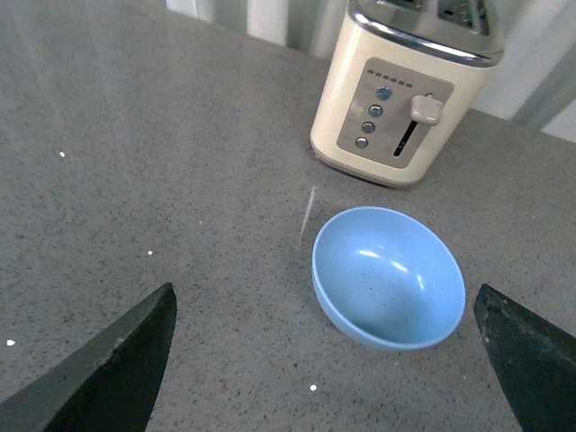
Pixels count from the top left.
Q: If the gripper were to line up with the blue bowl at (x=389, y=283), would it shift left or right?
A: Right
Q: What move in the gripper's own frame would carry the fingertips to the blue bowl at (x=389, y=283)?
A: Right by 9.2 cm; down by 16.0 cm; forward by 19.9 cm
